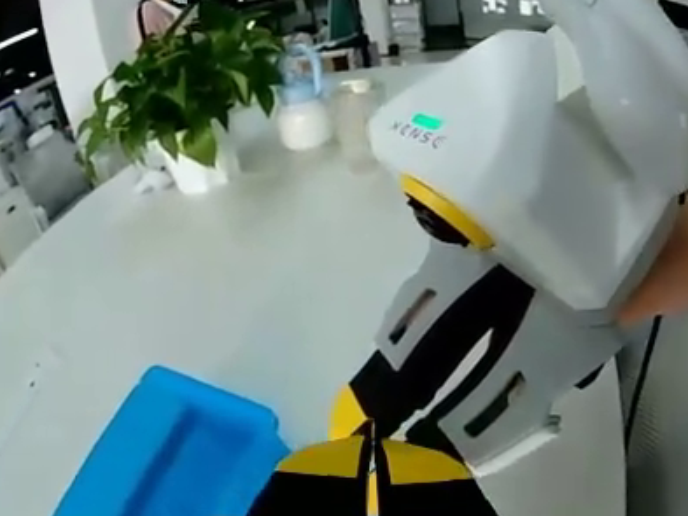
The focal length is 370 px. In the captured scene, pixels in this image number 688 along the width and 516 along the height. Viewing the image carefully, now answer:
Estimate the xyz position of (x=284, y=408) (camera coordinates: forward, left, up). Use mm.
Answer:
(265, 47, -116)

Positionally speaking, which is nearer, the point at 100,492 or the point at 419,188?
the point at 419,188

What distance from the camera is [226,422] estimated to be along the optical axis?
25.4 cm

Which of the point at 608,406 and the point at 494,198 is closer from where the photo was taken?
the point at 494,198

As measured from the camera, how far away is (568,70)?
0.060m

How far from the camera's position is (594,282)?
0.067 m

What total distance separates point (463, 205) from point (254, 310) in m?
0.322

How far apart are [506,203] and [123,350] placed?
0.416 metres

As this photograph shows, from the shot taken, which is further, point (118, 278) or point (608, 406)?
point (118, 278)

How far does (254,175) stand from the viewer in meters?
0.651

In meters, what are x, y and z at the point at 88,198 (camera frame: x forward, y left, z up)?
(0.857, 0.731, 0.165)

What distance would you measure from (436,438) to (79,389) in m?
0.389

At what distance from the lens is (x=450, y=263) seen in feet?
0.463

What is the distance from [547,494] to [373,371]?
14.4 centimetres

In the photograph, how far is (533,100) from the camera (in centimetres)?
6.4

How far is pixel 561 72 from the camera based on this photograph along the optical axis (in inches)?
2.46

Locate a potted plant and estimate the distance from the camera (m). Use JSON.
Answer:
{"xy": [189, 93], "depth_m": 0.453}

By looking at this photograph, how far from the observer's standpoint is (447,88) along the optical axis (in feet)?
0.253
